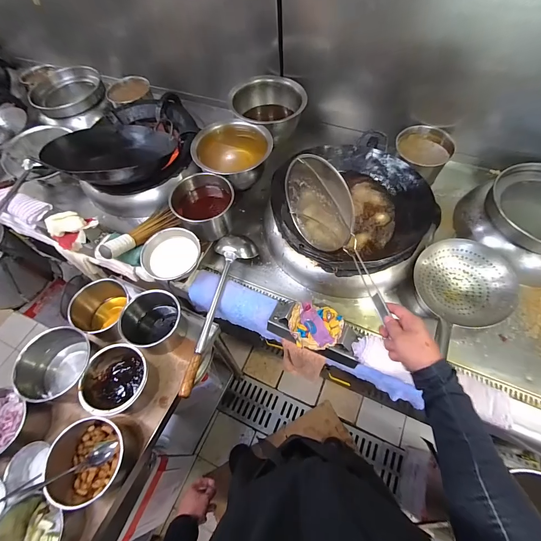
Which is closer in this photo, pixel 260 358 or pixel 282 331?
pixel 282 331

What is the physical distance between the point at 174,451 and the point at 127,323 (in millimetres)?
672

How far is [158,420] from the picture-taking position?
0.702 m

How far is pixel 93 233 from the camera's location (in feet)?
3.085

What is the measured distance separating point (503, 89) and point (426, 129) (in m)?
0.334

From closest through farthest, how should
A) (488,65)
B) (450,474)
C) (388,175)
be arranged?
(450,474)
(388,175)
(488,65)

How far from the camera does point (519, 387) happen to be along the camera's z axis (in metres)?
0.718

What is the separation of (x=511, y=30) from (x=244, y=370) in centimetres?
169.7

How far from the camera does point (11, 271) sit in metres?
1.206

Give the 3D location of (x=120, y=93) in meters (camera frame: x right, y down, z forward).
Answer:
(-0.674, -0.797, 1.275)

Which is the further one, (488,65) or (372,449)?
(372,449)

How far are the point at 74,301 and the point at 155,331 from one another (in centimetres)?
22.7

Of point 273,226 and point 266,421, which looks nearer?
point 273,226

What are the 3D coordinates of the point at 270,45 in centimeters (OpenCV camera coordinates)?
(0.1, -88.5, 111.6)

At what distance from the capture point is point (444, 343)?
2.230 ft

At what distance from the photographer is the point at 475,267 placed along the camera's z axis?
831 mm

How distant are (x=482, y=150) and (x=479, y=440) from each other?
3.884 ft

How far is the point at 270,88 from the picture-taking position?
1080mm

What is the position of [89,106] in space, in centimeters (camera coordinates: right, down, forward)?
(-84.6, -76.9, 133.1)

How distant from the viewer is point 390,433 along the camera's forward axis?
1.314 m

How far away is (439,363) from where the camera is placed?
0.415m

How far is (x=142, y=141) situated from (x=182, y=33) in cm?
50.8

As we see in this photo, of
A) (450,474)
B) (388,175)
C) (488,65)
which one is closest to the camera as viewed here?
(450,474)
